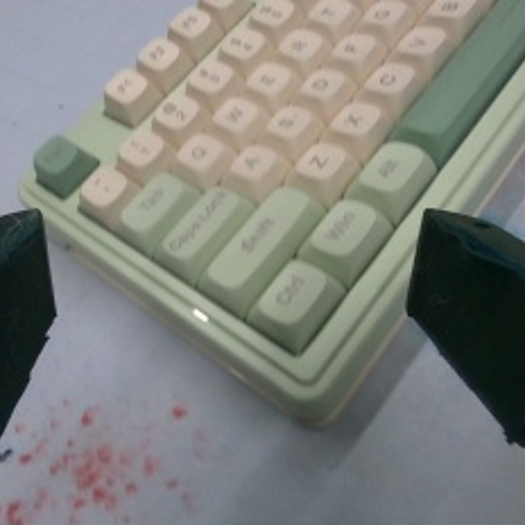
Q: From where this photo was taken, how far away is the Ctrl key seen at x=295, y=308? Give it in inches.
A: In this image, the depth of the Ctrl key seen at x=295, y=308 is roughly 5.0 inches.
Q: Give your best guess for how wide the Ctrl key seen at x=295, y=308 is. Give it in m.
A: Edge to edge, the Ctrl key seen at x=295, y=308 spans 0.016 metres.
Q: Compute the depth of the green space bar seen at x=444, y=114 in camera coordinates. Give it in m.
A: The camera is separated from the green space bar seen at x=444, y=114 by 0.143 metres.
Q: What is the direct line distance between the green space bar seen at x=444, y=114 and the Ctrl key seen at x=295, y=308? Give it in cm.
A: Measured in 3D, the distance from the green space bar seen at x=444, y=114 to the Ctrl key seen at x=295, y=308 is 7.5 centimetres.
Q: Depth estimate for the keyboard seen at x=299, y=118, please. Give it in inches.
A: The distance from the camera to the keyboard seen at x=299, y=118 is 6.2 inches.
